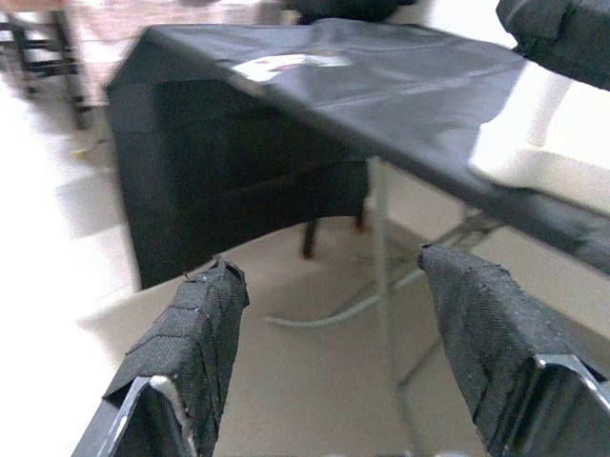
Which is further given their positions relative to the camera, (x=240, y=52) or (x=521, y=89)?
(x=240, y=52)

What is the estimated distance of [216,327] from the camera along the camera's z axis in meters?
0.076

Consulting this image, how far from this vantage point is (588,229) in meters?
0.299

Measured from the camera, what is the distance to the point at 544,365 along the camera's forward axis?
0.061 meters

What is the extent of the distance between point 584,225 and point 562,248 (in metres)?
0.025

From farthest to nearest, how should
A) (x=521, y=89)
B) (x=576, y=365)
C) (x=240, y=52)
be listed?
(x=240, y=52) > (x=521, y=89) > (x=576, y=365)

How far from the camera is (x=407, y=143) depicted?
1.221 ft

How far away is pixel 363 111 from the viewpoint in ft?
1.390

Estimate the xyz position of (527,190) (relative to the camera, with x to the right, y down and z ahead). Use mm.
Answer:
(185, -33, 334)

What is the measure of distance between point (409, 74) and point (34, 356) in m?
0.949

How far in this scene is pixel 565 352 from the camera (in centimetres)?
6.1

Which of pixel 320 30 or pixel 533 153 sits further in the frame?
pixel 320 30

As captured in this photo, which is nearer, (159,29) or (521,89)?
(521,89)

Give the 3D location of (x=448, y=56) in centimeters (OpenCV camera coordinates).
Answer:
(25.8, -32.8, 73.4)

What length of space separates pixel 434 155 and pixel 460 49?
55.5cm

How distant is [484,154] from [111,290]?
96.2 cm

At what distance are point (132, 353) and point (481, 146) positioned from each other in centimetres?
33.8

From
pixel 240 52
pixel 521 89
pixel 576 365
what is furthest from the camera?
pixel 240 52

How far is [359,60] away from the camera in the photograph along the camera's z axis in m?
0.612

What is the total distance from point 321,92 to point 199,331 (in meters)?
0.426

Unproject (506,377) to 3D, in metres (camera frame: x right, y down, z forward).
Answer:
(0.034, 0.026, 0.068)

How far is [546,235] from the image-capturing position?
30.8 cm

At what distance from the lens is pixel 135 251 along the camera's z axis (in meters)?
0.892
